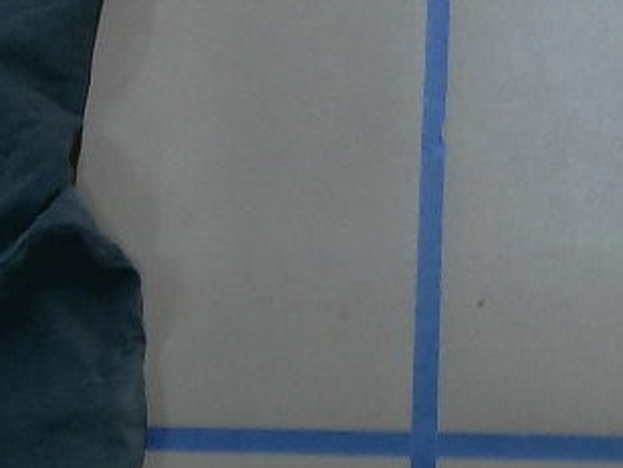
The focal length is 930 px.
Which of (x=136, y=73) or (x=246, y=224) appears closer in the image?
(x=246, y=224)

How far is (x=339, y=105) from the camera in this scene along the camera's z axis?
1.339 ft

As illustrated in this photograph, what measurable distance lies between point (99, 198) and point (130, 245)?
0.028 m

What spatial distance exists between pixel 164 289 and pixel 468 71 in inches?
6.24

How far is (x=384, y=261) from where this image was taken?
37.7 cm

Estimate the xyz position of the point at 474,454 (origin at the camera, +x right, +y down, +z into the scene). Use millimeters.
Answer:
(61, 82, 340)

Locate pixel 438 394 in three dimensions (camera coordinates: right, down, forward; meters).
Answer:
(0.049, 0.061, 0.352)

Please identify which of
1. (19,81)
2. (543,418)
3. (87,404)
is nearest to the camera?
(543,418)

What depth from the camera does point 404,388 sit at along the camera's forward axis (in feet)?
1.164

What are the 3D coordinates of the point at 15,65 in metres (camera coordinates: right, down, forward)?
(-0.133, -0.075, 0.435)

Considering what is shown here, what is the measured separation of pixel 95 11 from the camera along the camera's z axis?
0.446 meters

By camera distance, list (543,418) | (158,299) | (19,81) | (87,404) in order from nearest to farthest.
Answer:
(543,418) < (87,404) < (158,299) < (19,81)

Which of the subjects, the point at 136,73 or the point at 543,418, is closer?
the point at 543,418

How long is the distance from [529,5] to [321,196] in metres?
0.124

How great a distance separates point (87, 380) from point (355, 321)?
10.9 cm

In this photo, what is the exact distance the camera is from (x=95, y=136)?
1.403 ft

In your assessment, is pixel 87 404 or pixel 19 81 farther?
pixel 19 81

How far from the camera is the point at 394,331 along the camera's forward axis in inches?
14.35

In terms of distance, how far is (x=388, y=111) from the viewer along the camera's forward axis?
0.403 meters

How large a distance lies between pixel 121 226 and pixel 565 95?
0.195 metres

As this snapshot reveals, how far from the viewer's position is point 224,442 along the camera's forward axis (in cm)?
36.0

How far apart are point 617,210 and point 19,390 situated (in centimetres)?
25.0

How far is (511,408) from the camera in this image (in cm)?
34.4
